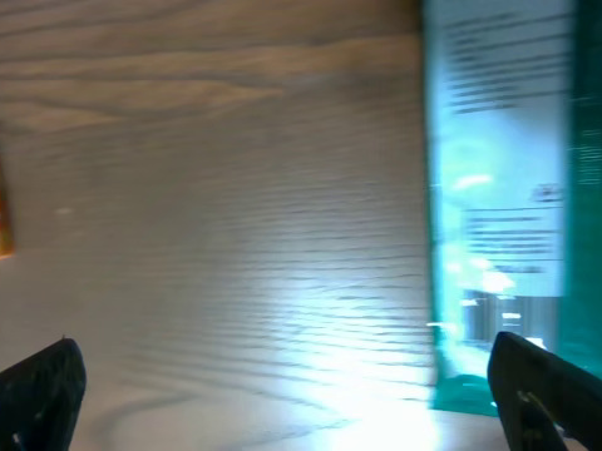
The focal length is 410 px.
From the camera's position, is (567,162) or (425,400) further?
(425,400)

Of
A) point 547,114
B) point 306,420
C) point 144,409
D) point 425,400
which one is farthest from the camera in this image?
point 144,409

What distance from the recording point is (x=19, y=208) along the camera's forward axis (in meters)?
0.269

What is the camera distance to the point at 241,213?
8.87 inches

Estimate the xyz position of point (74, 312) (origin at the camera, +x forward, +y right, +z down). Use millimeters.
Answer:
(273, -157, 61)

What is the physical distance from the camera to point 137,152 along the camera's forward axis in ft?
0.774

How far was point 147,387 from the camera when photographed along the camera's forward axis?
0.878 ft

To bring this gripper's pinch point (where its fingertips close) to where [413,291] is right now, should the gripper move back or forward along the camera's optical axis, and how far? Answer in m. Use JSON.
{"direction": "forward", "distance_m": 0.113}

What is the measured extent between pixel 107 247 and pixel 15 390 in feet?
0.655

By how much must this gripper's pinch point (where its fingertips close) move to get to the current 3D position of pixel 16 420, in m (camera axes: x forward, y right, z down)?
(-0.024, -0.046, 0.001)

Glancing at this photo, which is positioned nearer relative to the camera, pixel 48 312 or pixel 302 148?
pixel 302 148

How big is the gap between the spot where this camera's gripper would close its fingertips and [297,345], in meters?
0.140

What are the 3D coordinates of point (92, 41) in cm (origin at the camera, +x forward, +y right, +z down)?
(23.0, -12.3, -10.8)

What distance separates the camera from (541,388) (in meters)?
0.078

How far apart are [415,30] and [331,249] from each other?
11.1 cm

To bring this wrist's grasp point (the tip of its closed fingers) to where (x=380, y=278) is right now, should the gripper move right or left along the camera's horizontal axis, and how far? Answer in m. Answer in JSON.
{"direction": "right", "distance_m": 0.046}

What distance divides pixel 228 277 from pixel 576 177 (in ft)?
0.568

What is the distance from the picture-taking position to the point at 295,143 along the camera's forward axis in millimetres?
210

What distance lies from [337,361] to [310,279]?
0.048 meters

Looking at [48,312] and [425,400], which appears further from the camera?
[48,312]

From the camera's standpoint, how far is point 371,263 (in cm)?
21.1

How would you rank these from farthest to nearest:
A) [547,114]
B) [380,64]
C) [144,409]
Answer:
[144,409] > [380,64] > [547,114]

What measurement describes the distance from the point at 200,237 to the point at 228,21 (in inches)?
4.63

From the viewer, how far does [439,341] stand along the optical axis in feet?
0.668

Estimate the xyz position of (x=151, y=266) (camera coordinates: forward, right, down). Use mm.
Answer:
(248, -93, 25)

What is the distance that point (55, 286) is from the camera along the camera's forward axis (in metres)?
0.273
